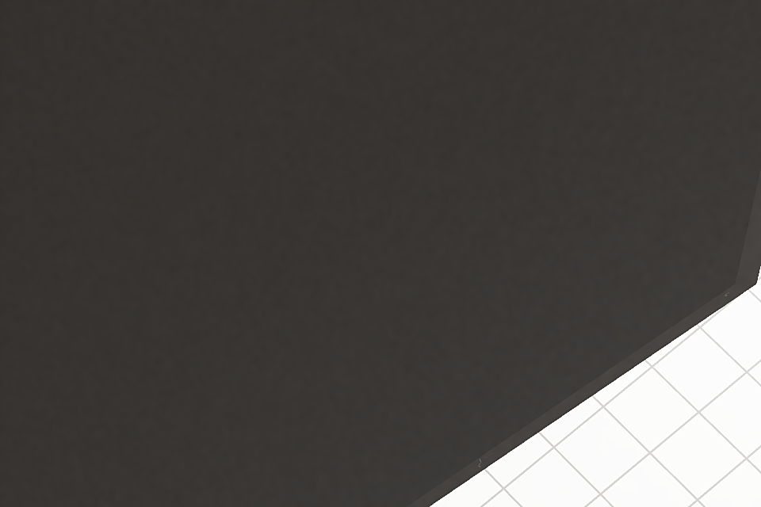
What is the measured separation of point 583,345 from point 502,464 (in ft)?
0.54

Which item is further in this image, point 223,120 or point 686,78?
point 686,78

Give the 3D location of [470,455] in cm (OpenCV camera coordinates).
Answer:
(2.2, 4.9, 64.3)

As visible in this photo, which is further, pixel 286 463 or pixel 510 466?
pixel 510 466

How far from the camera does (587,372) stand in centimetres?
65.1

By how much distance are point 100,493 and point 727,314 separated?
0.34 metres

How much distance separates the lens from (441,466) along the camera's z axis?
0.64 m

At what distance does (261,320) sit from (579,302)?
0.396 feet

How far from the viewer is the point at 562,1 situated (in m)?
0.49

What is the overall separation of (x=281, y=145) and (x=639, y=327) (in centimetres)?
20.7

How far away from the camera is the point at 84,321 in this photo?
1.531ft

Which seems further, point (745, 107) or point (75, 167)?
point (745, 107)

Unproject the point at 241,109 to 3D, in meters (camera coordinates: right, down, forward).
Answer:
(-0.023, -0.024, 0.445)

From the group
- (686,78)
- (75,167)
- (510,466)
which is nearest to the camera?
(75,167)

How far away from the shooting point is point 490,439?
64.3cm

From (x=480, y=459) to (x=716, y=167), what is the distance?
0.329 ft

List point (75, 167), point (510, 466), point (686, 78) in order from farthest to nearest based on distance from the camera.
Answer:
point (510, 466)
point (686, 78)
point (75, 167)

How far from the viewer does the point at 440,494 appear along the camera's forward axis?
65.3 cm

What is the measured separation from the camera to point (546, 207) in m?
0.56

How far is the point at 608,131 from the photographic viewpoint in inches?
21.58

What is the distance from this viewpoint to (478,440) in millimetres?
639

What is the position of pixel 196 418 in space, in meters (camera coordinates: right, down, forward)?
(-0.036, 0.033, 0.527)
